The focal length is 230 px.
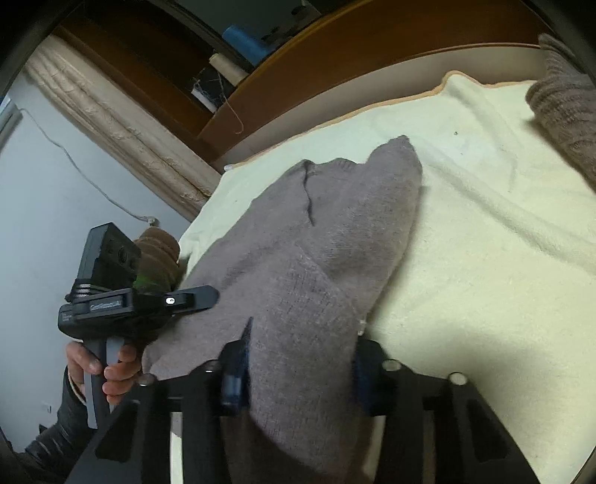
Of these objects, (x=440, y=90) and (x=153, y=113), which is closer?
(x=440, y=90)

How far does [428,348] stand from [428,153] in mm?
145

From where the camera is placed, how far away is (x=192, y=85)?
513 millimetres

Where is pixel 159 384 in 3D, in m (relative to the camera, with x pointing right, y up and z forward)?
(-0.053, -0.046, 0.063)

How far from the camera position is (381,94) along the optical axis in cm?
26.2

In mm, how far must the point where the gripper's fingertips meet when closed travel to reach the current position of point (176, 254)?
247

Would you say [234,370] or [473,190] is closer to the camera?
[234,370]

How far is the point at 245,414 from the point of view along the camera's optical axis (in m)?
0.066

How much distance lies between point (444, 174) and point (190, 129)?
798 mm

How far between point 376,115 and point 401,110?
0.037m

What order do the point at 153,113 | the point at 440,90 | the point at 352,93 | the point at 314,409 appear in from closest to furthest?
the point at 314,409 < the point at 440,90 < the point at 352,93 < the point at 153,113

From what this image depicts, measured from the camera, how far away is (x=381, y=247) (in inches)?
4.23

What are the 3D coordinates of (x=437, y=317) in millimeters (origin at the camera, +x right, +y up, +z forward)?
(62, -25, 88)

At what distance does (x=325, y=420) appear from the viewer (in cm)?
6.8

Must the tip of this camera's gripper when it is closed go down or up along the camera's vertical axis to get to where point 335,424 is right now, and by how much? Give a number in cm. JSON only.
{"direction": "down", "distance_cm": 2.5}

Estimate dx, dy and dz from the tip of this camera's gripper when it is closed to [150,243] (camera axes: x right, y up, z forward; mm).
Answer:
(-207, 62, 131)

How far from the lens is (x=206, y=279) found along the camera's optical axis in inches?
7.94

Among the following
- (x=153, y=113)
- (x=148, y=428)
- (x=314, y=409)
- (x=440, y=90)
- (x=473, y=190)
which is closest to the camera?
(x=148, y=428)

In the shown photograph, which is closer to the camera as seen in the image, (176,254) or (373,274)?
(373,274)

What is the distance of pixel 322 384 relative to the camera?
0.076m

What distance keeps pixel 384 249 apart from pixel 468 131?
145 millimetres

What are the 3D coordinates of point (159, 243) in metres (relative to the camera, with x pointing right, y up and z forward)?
(-0.196, 0.025, 0.270)

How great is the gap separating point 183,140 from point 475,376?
0.878 meters

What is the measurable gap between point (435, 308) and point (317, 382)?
63 millimetres

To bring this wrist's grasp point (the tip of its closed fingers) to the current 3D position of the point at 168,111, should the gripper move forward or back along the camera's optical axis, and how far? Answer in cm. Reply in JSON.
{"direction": "forward", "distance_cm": 41.4}

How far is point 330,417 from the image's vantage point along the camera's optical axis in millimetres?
70

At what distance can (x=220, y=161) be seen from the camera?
0.732 m
